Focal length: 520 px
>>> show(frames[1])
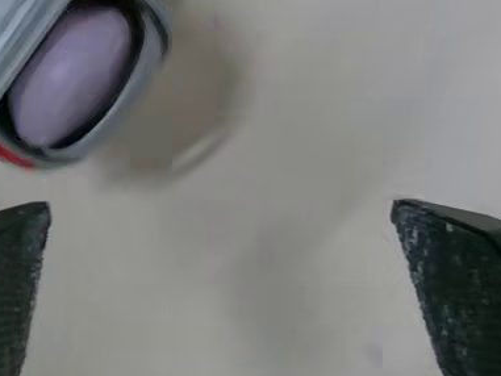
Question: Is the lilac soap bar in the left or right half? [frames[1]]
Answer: left

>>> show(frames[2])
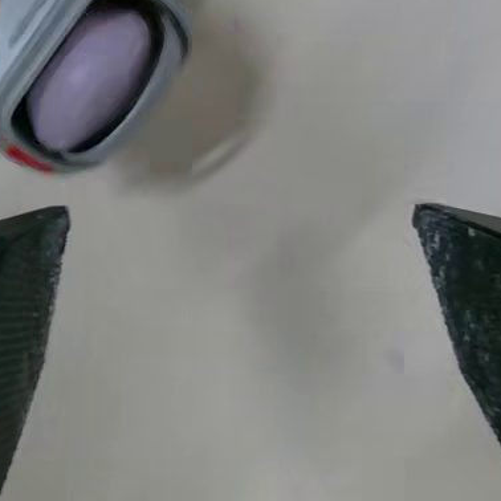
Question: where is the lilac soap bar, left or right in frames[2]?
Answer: left

